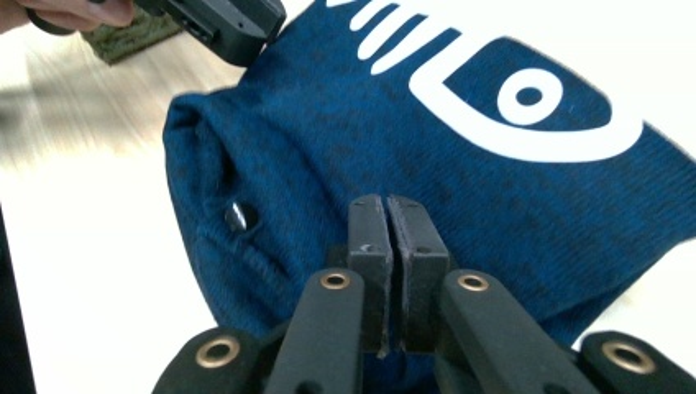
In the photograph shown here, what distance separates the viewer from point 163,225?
0.621ft

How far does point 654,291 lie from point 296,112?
0.574 ft

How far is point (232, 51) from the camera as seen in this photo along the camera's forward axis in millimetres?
173

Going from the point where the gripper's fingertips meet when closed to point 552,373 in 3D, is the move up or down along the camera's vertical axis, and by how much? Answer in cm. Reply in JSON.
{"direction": "down", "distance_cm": 1.7}

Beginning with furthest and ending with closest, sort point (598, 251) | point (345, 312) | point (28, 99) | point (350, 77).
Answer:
point (28, 99), point (350, 77), point (598, 251), point (345, 312)

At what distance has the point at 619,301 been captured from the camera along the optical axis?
141 mm

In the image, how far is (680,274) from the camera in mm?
143

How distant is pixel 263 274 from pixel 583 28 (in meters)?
0.26

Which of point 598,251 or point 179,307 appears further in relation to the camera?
point 179,307

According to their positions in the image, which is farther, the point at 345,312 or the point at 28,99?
the point at 28,99

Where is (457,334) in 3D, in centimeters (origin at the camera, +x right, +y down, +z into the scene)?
(1.9, 2.3, 6.0)

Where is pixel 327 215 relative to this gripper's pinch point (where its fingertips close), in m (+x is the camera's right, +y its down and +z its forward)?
(-0.017, 0.001, 0.034)

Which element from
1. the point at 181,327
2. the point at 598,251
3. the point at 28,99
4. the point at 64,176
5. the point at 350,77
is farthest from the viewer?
the point at 28,99

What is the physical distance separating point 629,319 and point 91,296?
0.24 metres

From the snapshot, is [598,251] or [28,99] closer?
[598,251]

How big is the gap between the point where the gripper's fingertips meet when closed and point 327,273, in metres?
0.04

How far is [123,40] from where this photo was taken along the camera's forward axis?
11.20 inches

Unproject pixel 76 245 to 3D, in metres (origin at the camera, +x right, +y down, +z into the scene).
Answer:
(-0.146, 0.026, 0.191)

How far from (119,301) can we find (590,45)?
0.31 m

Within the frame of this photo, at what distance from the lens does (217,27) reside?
0.542ft

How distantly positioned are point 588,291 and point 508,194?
0.143 feet

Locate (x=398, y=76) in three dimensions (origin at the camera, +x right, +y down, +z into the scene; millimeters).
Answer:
(26, -62, 185)

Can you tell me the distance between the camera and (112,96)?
0.27m

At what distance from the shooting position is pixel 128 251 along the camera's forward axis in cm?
18.4

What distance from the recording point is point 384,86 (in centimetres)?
18.3

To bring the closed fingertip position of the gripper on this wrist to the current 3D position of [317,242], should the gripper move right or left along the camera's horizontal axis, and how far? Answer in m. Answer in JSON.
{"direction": "left", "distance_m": 0.020}

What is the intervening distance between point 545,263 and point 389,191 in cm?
6.4
